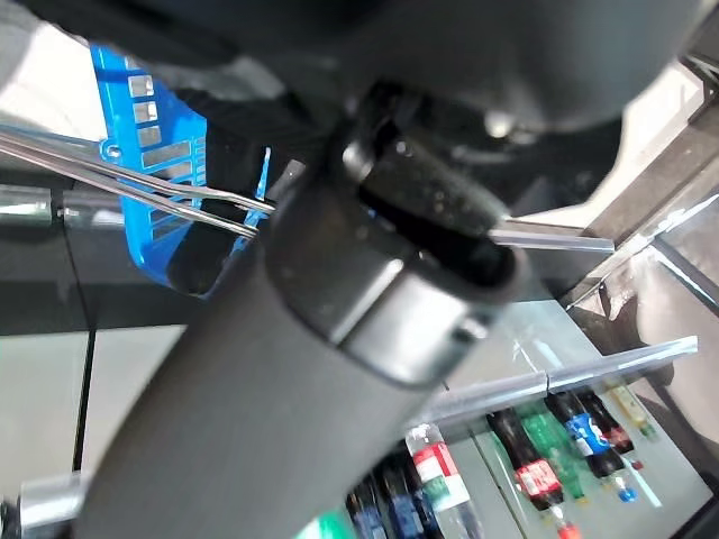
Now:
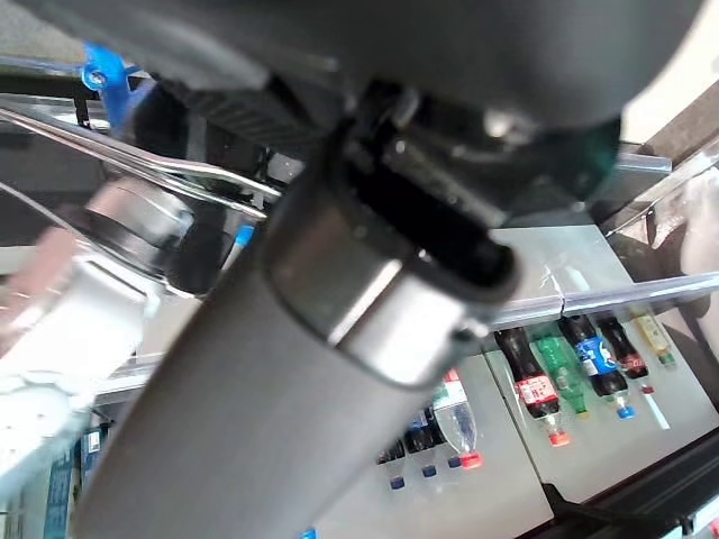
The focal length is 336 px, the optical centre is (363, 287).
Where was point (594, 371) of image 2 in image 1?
[589, 450]
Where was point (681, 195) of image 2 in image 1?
[627, 271]
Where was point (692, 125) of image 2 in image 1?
[625, 211]
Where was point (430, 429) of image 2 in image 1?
[427, 534]
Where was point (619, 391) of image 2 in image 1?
[616, 471]
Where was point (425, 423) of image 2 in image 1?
[421, 529]
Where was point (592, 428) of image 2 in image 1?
[594, 515]
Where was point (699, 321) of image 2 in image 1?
[667, 389]
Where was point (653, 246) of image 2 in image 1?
[610, 318]
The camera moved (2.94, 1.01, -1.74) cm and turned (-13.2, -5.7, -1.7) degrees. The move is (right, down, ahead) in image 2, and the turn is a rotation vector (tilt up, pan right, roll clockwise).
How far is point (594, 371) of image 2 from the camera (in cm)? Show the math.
Same point in image 1: (589, 450)
Lens distortion: small
With the camera's turn undone = (589, 450) rotated by (13.2, 5.7, 1.7) degrees = (615, 377)
Disparity in x = 615 − 594 = 21 px
Pixels from centre = 615 − 363 = 252 px
Depth = (focal length × move right − pixels from centre × move ahead) / disparity = (336 × 2.94 − 252 × (-1.74)) / 21 = (987.84 − (-438.48)) / 21 = 1426.32 / 21 = 67.9 cm
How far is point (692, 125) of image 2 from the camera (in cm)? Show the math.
Same point in image 1: (625, 211)
Lens distortion: too large to triangulate
Depth by eye ≈ 103.3 cm
